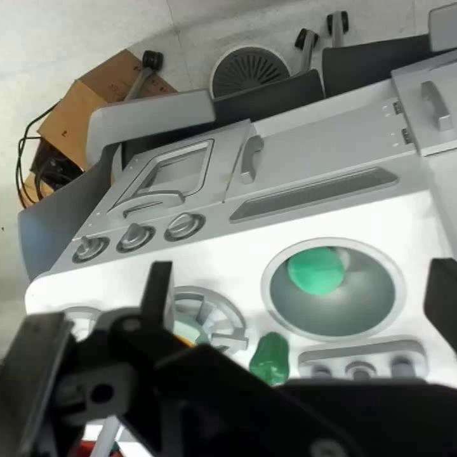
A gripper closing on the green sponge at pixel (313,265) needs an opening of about 2.4 in.
